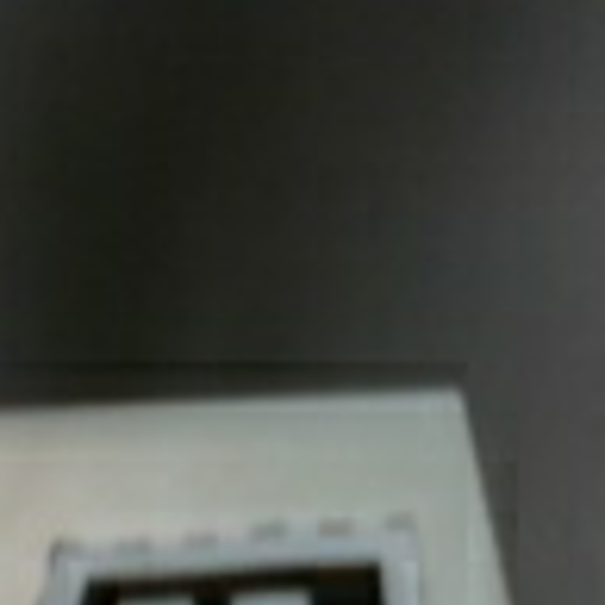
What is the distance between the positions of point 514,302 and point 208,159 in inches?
1.70

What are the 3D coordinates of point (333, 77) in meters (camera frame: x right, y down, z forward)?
(0.004, -0.016, 0.129)

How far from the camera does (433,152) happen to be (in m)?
0.13

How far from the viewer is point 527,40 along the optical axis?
13.0 cm

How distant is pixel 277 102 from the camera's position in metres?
0.13

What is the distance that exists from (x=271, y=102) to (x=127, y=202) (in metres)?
0.02

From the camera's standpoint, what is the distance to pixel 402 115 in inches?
5.14

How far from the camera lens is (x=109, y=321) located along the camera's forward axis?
0.13m

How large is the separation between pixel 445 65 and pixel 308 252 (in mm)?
23

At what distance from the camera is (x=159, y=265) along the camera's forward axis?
0.433ft

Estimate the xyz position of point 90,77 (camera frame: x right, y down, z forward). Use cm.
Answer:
(-2.7, -1.6, 12.8)

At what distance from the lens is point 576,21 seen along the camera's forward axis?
12.9 centimetres

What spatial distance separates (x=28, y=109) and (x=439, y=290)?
0.06 metres

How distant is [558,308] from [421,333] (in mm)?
19

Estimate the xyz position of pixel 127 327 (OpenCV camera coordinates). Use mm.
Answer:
(-23, 2, 133)

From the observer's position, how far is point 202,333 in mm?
134

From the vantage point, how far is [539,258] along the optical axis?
0.13m
